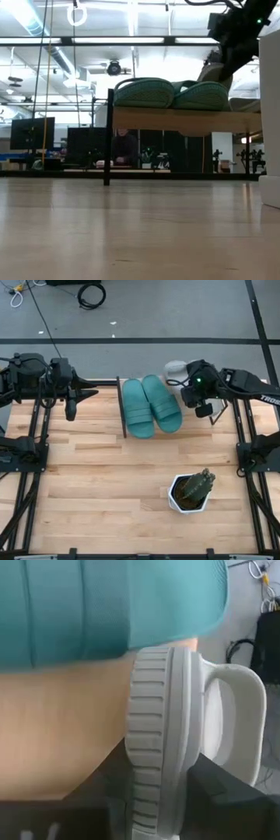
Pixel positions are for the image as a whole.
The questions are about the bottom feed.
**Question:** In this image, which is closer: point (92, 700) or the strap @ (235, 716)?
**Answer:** point (92, 700)

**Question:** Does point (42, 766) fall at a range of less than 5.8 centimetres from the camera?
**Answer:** nope

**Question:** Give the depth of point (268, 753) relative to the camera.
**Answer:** Estimated at 247.5 centimetres.

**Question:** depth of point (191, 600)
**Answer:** Approximately 19.9 centimetres.

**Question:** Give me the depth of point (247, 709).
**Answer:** It's about 16.4 centimetres away.

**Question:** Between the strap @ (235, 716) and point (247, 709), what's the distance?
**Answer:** Roughly 0.9 centimetres.

